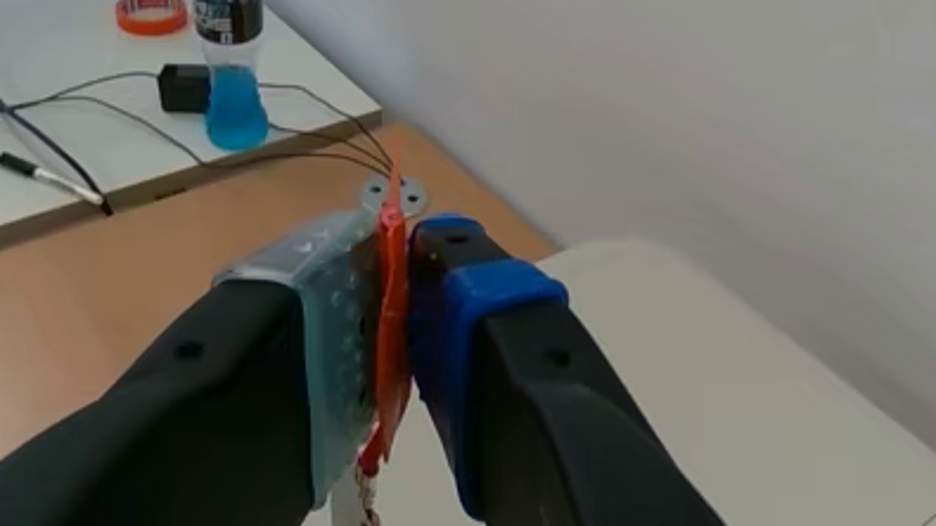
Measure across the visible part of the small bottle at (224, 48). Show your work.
Actual size ≈ 6.0 cm
Endpoints: (203, 49), (260, 47)
Apparent size = √((260 - 203)² + (49 - 47)²) = 57 px
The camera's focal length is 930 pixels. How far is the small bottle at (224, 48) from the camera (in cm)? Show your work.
Depth = focal length · actual size / apparent size = 930 · 6.0 / 57 = 97.9 cm
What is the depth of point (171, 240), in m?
0.945
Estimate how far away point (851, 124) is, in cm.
65.2
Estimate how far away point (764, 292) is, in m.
0.770
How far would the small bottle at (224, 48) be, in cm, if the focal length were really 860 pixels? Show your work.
Depth = focal length · actual size / apparent size = 860 · 6.0 / 57 = 90.5 cm
